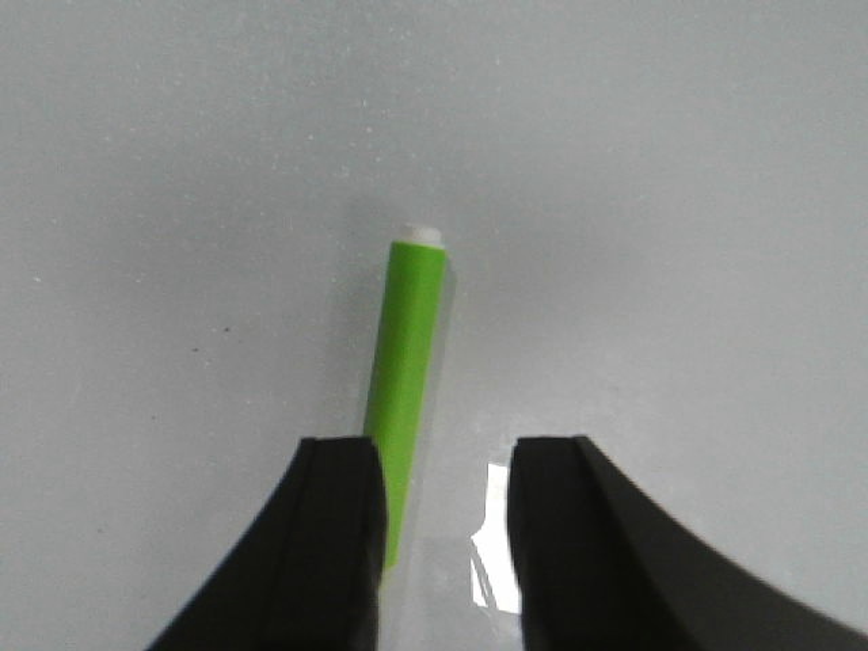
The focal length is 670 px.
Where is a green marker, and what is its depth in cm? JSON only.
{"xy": [417, 257], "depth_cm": 18.5}
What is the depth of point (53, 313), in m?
0.20
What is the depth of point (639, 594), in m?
0.07
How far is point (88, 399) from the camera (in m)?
0.20
